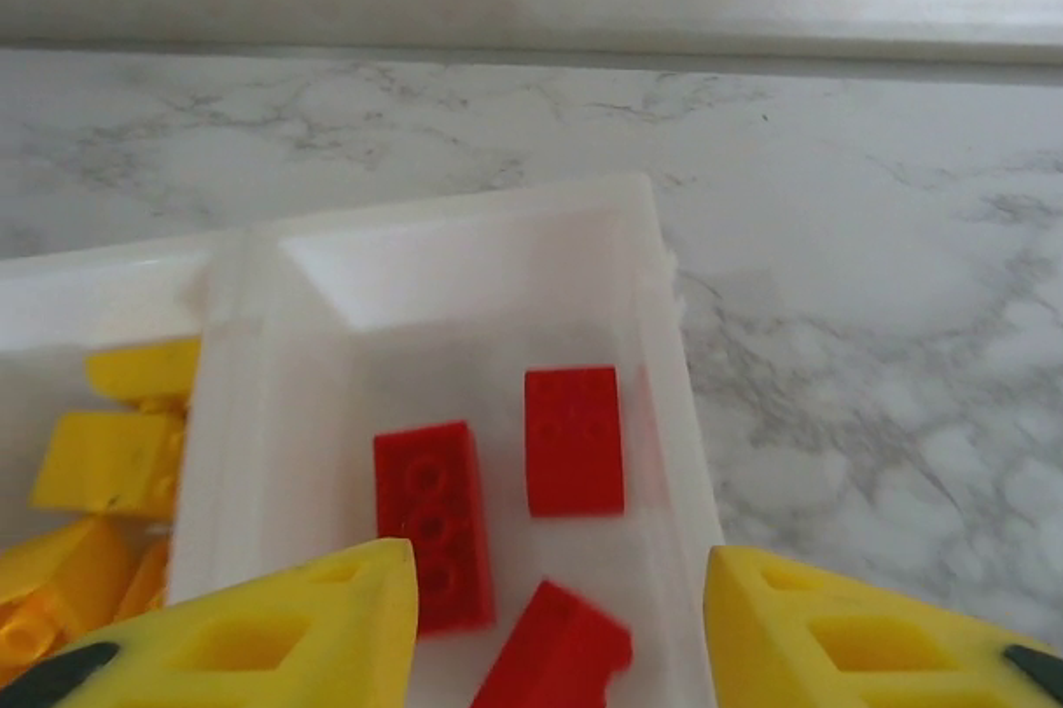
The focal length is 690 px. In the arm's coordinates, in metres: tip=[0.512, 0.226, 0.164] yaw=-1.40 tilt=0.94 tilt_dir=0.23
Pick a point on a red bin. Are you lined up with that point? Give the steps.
Red bin: pixel (453, 238)
Where the gripper would land if lowered straight down: (599, 638)
Error right in the image ≈ -0.040 m
Error up in the image ≈ 0.108 m
Image right, in the arm's axes = (cos(yaw), sin(yaw)) = (cos(-1.40), sin(-1.40)) = (0.170, -0.985)
Image up, in the arm's axes = (-sin(yaw), cos(yaw)) = (0.985, 0.170)
Move = error right × image right + error up × image up = -0.040 × (0.170, -0.985) + 0.108 × (0.985, 0.170) = (0.100, 0.058) m
Target = tip + move = (0.512, 0.226) + (0.100, 0.058) = (0.612, 0.284) m
Length of the move = √(0.100² + 0.058²) = 0.116 m
Lined up (within 0.02 m)? 0.116 ≥ 0.02, so no
